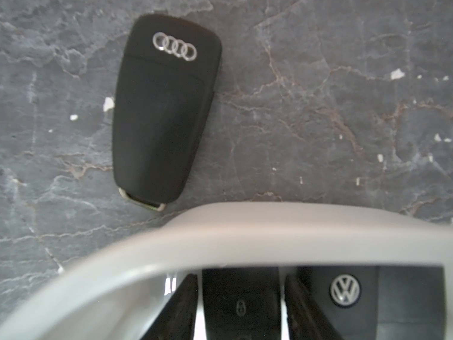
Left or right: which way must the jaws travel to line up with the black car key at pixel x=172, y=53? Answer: left
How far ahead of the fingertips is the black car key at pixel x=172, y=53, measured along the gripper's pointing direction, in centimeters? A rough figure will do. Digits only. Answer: 2
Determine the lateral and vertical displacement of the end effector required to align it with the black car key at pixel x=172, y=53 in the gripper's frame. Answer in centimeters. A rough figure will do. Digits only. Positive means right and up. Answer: [-3, 9]
